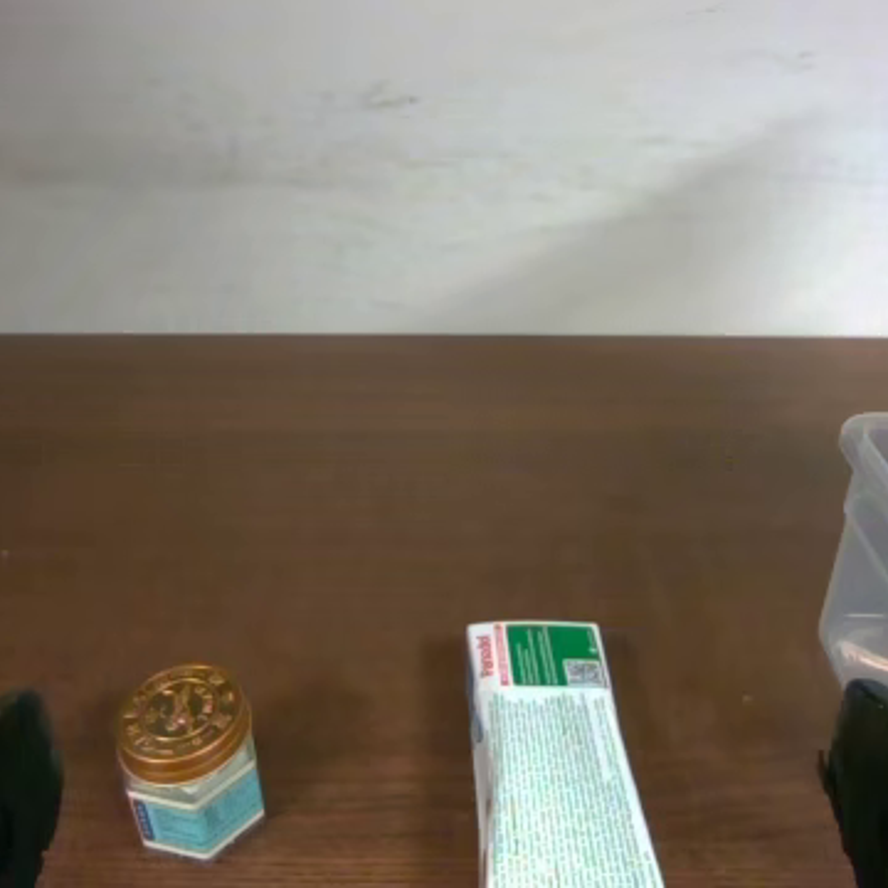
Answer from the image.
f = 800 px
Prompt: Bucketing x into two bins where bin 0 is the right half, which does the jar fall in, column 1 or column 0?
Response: column 1

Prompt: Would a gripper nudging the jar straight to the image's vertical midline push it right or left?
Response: right

